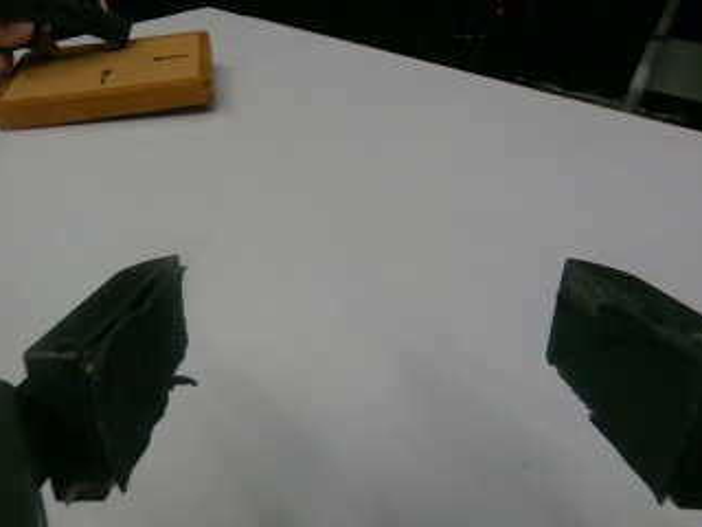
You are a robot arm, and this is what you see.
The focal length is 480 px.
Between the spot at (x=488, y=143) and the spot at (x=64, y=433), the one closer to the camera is the spot at (x=64, y=433).
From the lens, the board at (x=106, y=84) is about 0.373 metres away.
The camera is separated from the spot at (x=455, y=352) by 0.209 metres.
